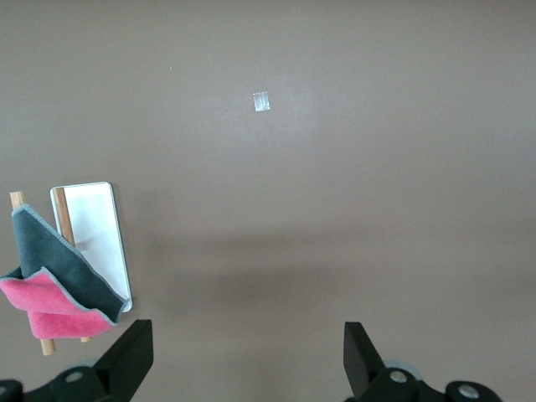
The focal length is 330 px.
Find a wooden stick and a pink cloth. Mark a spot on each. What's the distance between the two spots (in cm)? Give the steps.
Wooden stick: at (18, 197), depth ≈ 43.9 cm
Pink cloth: at (56, 317), depth ≈ 46.2 cm
Offset in the image plane ≈ 17.7 cm
Depth offset = 46.2 − 43.9 = 2.3 cm
Straight-line distance = √(offset in the image plane² + depth offset²) = √(17.7² + 2.3²) = 17.8 cm
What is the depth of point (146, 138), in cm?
55.7
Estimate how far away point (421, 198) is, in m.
0.569
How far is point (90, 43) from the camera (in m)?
0.537
